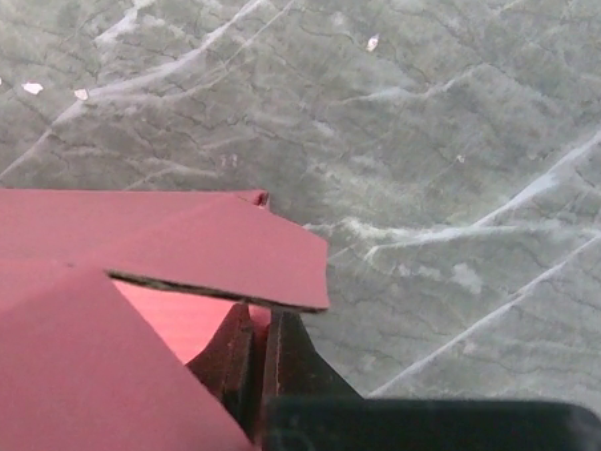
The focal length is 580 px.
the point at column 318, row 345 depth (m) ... 0.153
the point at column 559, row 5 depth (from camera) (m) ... 0.133
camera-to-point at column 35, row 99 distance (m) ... 0.149
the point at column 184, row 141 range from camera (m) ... 0.147
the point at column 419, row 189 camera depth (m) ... 0.144
